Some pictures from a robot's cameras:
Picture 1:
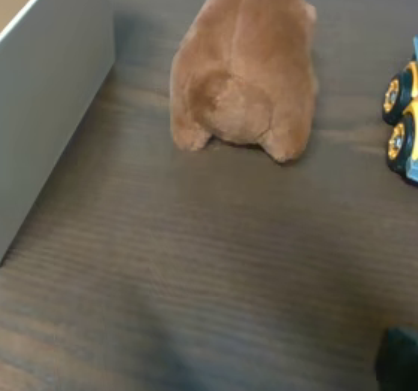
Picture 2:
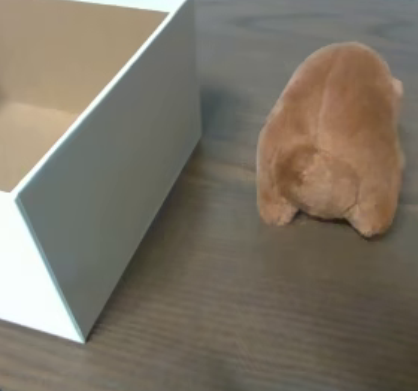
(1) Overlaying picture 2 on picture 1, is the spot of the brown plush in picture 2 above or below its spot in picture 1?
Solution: below
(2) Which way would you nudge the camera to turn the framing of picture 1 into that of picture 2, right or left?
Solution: left
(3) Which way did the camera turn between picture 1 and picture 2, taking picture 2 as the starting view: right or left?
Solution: right
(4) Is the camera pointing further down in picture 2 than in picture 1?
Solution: no
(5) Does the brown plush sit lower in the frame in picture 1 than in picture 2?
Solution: no
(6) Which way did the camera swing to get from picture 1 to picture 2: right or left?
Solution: left
